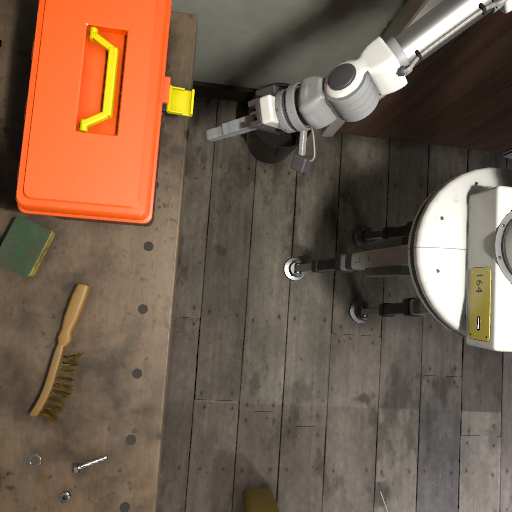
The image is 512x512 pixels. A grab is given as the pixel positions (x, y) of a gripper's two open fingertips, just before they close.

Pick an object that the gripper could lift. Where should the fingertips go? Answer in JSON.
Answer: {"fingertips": [[82, 447], [96, 477]]}

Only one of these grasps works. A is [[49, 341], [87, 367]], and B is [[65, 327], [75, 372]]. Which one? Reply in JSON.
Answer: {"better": "A", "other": "too_narrow"}

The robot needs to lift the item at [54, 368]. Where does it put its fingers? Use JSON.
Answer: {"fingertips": [[53, 344], [88, 354]]}

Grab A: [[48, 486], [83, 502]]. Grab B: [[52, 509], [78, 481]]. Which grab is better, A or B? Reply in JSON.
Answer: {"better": "A", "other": "slips"}

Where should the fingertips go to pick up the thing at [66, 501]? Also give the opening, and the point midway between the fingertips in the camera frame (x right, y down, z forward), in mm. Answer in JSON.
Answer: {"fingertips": [[54, 490], [75, 502]], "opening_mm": 41, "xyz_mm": [-342, 431, 752]}

